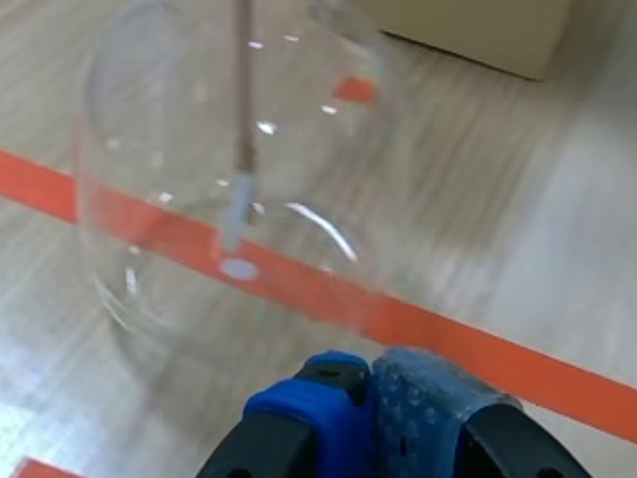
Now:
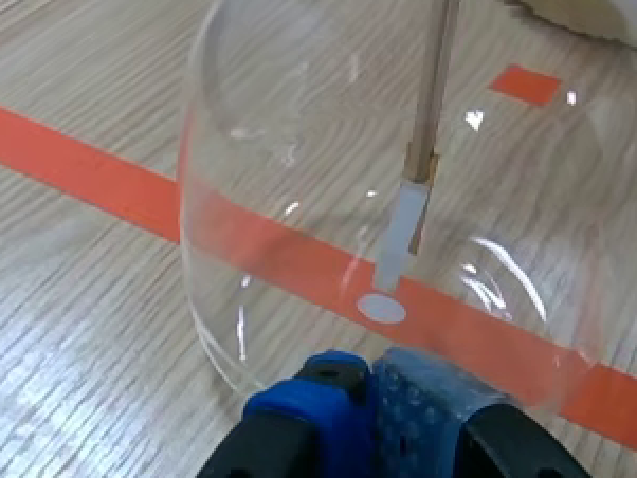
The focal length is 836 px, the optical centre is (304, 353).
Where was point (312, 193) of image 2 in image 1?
[181, 185]
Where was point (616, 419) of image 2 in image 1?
[410, 339]
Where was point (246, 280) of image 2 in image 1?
[135, 251]
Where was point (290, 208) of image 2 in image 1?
[164, 197]
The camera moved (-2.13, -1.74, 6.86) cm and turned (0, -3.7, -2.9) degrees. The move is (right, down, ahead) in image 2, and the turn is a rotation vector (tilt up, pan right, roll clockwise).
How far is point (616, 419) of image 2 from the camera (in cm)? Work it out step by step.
Same point in image 1: (410, 339)
Lens distortion: small
With the camera's turn undone = (410, 339) rotated by (0, 3.7, 2.9) degrees = (466, 346)
Shift in x = 466 - 616 = -150 px
Pixels from centre = 466 - 304 = 162 px
Depth = (focal length * move right - pixels from centre * move ahead) / shift = (836 * (-2.13) - 162 * 6.86) / (-150) = (-1780.68 - 1111.32) / (-150) = -2892 / (-150) = 19.3 cm
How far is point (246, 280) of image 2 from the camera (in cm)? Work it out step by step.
Same point in image 1: (135, 251)
Lens distortion: small
With the camera's turn undone = (135, 251) rotated by (0, 3.7, 2.9) degrees = (196, 245)
Shift in x = 196 - 246 = -50 px
Pixels from centre = 196 - 304 = -108 px
Depth = (focal length * move right - pixels from centre * move ahead) / shift = (836 * (-2.13) - (-108) * 6.86) / (-50) = (-1780.68 - (-740.88)) / (-50) = -1039.8 / (-50) = 20.8 cm
